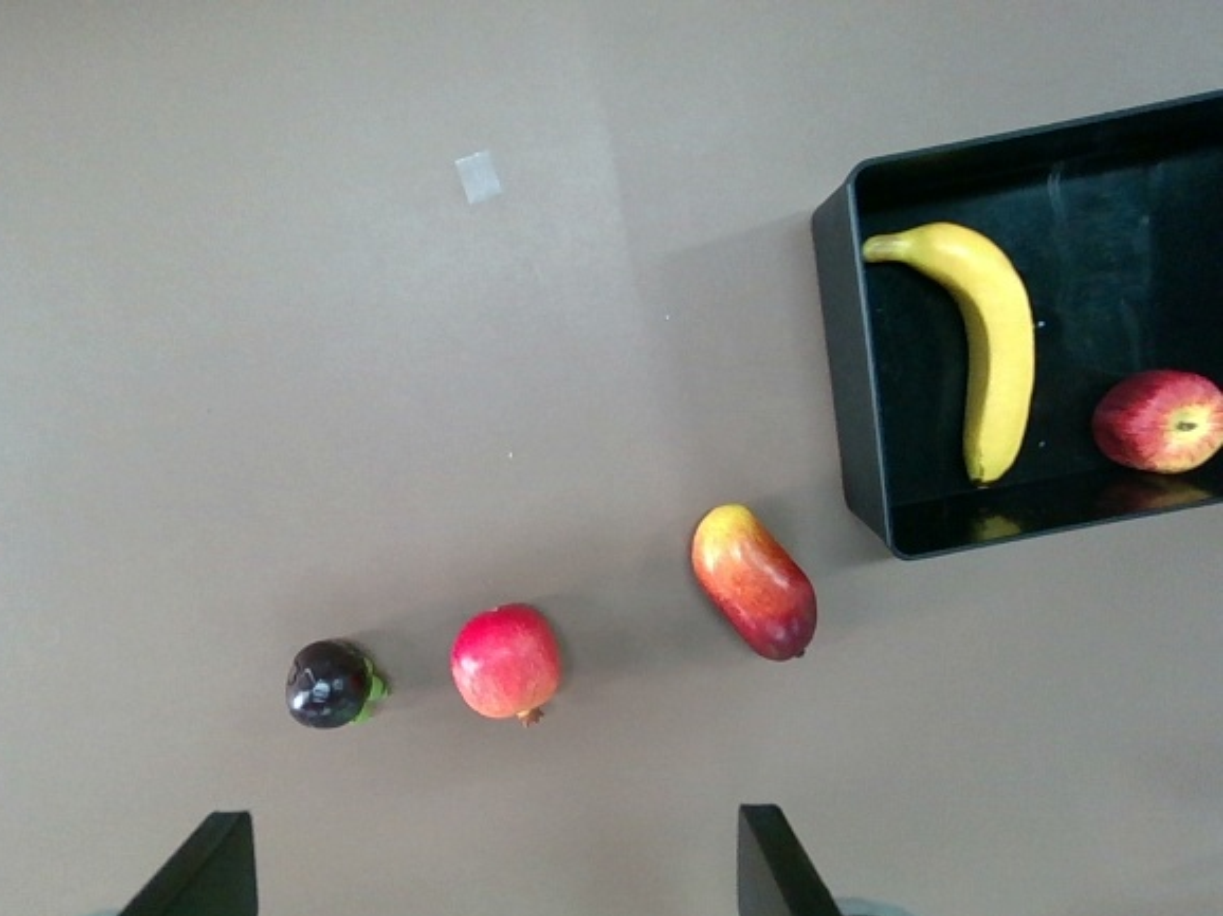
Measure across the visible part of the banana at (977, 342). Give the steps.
Real size ≈ 16.5 cm
Endpoints: (921, 225), (1023, 436)
Size in the image = √((1023 - 921)² + (436 - 225)²) = 234 px
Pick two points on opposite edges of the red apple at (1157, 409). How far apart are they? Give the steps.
Real size ≈ 6.8 cm
Endpoints: (1157, 371), (1157, 472)
Size in the image = 472 - 371 = 101 px
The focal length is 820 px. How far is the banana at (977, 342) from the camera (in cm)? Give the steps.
Distance = focal length × real size / size in the image = 820 × 16.5 / 234 = 57.8 cm
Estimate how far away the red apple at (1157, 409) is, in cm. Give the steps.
Distance = focal length × real size / size in the image = 820 × 6.8 / 101 = 55.2 cm
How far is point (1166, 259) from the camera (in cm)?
57.4
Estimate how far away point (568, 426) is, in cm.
59.1
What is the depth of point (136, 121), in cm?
54.5
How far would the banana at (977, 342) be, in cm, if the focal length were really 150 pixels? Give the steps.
Distance = focal length × real size / size in the image = 150 × 16.5 / 234 = 10.6 cm
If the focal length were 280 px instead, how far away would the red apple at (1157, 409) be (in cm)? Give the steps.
Distance = focal length × real size / size in the image = 280 × 6.8 / 101 = 18.9 cm
